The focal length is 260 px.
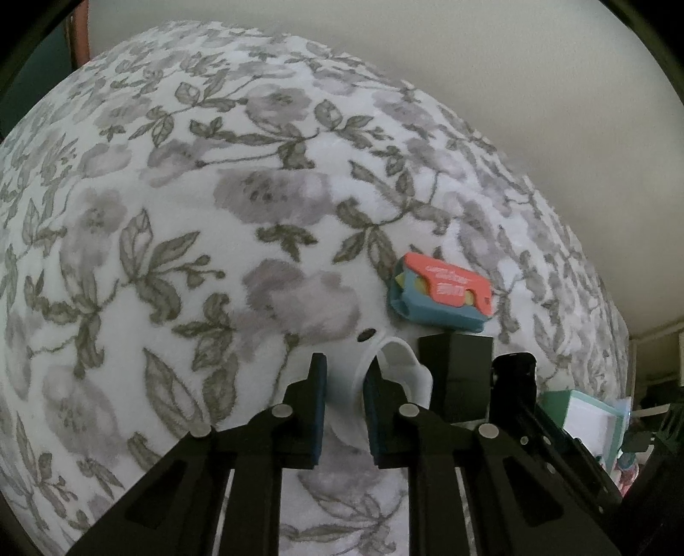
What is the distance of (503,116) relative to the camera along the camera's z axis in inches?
10.27

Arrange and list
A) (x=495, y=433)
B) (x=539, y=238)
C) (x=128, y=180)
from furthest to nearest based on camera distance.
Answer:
(x=539, y=238)
(x=128, y=180)
(x=495, y=433)

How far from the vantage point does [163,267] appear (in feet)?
0.409

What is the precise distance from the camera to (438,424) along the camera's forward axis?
70mm

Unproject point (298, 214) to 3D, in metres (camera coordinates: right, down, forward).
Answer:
(-0.027, -0.050, 0.158)

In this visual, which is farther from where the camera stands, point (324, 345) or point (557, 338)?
point (557, 338)

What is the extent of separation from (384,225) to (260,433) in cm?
14.8

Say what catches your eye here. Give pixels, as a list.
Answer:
- white plastic ring (393,355)

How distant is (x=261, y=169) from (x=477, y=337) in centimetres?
17.4

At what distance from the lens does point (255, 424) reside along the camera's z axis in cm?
7.2

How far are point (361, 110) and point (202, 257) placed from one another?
20.5 cm

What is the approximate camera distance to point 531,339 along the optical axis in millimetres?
189

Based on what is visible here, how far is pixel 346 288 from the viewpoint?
0.504 ft

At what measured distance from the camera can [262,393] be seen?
0.124 m

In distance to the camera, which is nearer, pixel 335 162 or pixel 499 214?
pixel 335 162

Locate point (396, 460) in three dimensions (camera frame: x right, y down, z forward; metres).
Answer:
(0.016, 0.048, 0.064)

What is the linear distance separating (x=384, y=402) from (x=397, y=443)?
1.9cm

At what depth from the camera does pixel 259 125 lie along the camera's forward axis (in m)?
0.175
